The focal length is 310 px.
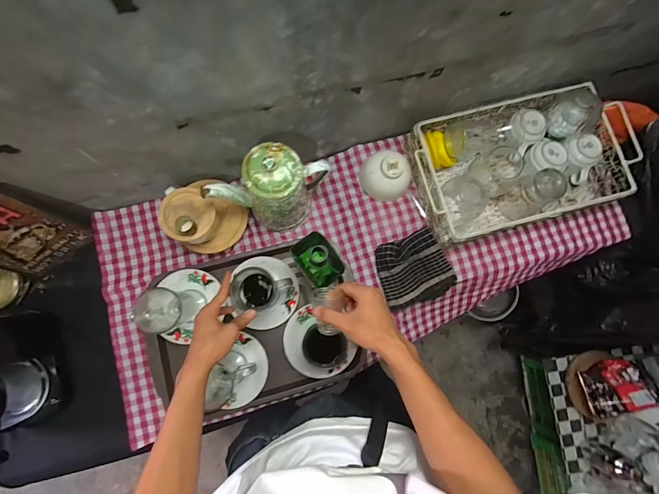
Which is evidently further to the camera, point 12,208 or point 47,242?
point 47,242

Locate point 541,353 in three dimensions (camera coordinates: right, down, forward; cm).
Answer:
(96.8, 48.8, 140.2)

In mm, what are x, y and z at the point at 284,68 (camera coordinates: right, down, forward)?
(-61, -239, 418)

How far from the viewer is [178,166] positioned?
1.889 ft

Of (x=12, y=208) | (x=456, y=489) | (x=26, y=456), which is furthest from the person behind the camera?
(x=26, y=456)

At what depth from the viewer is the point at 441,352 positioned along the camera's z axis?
134.0 centimetres

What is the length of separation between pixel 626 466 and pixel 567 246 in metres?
0.66

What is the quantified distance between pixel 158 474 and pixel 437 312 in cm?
58.1

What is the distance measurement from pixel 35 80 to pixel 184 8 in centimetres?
18.1

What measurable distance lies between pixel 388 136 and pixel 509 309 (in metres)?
0.81

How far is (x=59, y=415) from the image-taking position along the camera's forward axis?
0.59 metres

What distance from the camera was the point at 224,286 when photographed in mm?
503

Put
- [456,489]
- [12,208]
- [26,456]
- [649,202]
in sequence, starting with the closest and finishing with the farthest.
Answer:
[456,489], [12,208], [26,456], [649,202]

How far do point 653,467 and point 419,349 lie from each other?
724 mm

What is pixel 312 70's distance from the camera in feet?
1.44

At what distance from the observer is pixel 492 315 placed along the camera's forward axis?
116.7 cm

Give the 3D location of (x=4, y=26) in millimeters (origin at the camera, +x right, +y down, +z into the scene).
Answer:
(-287, -194, 275)

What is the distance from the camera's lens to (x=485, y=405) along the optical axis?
1.32m

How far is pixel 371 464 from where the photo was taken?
38.6 cm

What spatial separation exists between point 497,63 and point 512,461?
151.3 centimetres

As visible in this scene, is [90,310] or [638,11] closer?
[638,11]

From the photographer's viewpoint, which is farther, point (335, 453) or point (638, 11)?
point (638, 11)

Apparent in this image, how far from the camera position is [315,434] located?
0.42 meters
